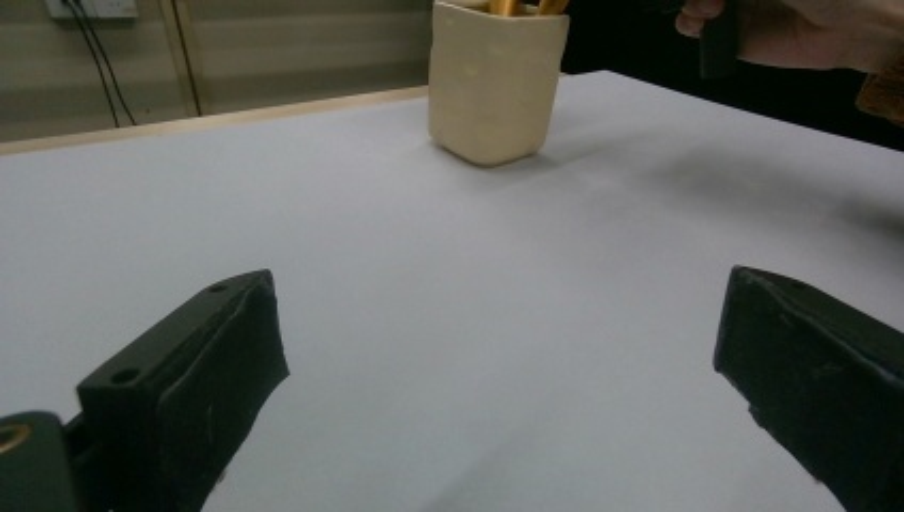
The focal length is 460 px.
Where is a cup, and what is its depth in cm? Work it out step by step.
Pixel: (495, 82)
Edges: (429, 83), (557, 83)
Span in the image = 557 - 429 = 128 px
True span ≈ 9.8 cm
Depth = focal length * true span / span in the image = 460 * 9.8 / 128 = 35.2 cm
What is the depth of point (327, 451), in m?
0.161
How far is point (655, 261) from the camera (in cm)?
27.7
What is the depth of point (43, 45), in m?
1.061
